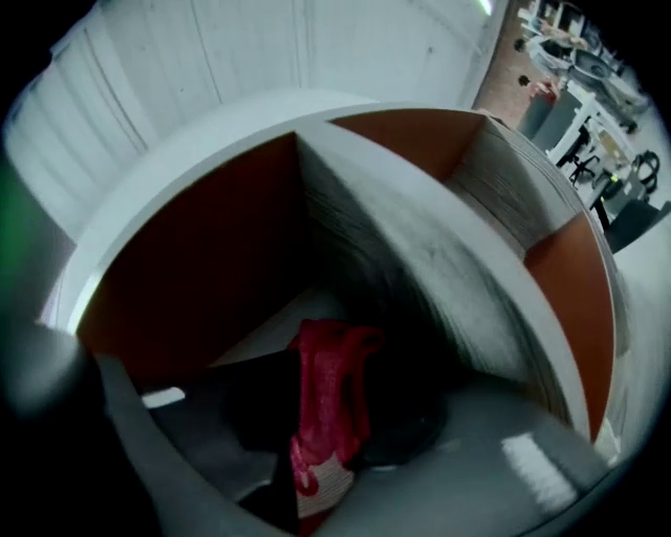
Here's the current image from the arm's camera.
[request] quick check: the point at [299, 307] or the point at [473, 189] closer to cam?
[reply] The point at [299, 307]
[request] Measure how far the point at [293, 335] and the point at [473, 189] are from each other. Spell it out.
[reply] Fifteen inches
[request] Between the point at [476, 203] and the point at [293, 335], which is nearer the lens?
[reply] The point at [293, 335]
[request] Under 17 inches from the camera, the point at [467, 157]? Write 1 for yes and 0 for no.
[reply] 1
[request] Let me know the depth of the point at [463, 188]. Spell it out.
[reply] Nine inches
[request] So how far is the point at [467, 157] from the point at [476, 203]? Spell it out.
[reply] Three inches
